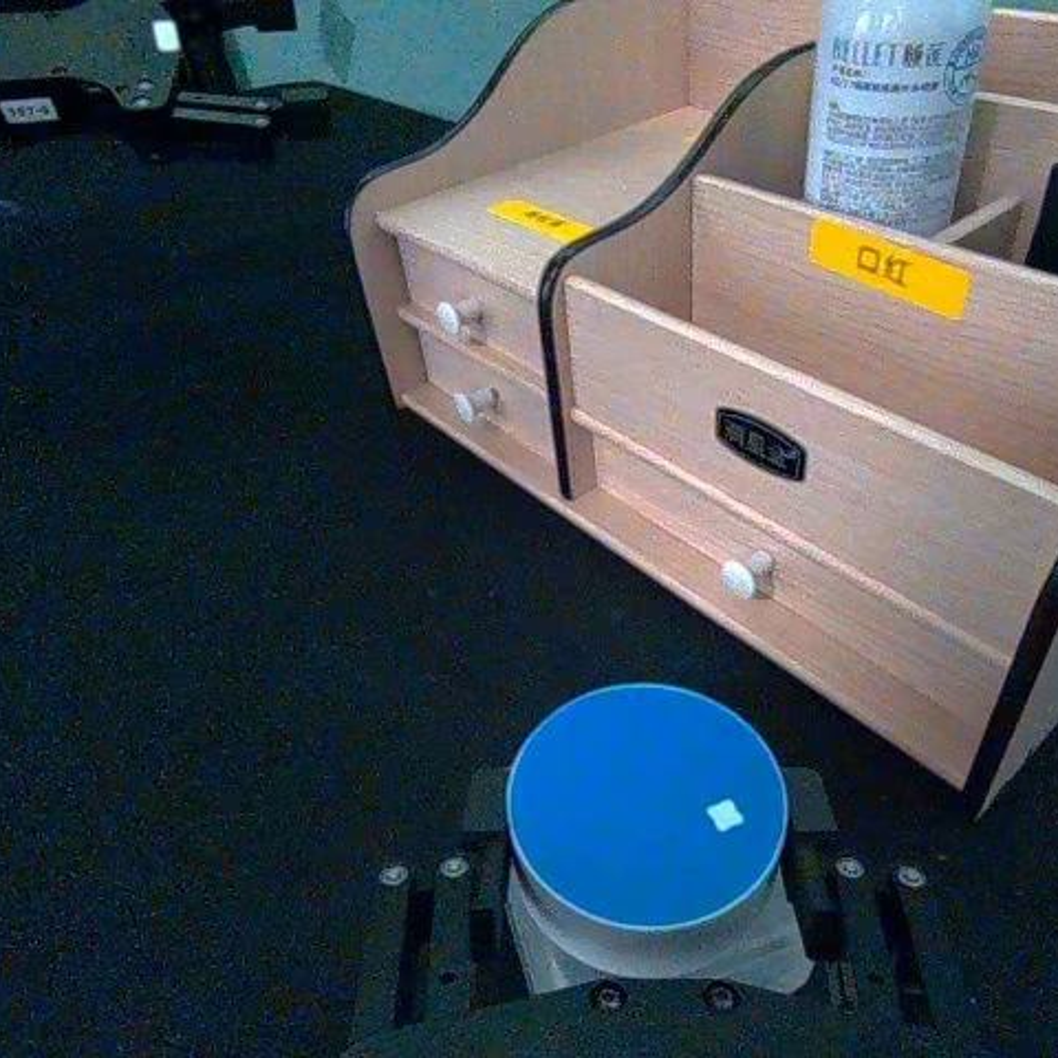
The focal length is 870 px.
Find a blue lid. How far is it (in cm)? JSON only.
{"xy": [646, 799], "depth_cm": 14.2}
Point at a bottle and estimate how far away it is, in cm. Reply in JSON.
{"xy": [898, 60], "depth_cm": 22.0}
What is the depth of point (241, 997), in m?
0.199
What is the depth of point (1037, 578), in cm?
18.4
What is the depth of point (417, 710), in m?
0.257
